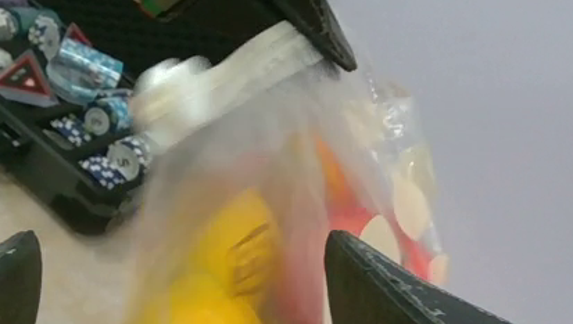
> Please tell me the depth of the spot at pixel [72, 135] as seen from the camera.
around 0.514 metres
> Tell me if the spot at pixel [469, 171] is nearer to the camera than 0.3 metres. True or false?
false
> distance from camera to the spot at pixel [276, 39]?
around 0.227 metres
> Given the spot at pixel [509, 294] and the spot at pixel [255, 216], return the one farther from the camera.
the spot at pixel [509, 294]
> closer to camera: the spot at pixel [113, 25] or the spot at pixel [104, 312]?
the spot at pixel [104, 312]
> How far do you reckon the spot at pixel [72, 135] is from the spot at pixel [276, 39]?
around 0.343 metres
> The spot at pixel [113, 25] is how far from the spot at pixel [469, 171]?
around 0.441 metres
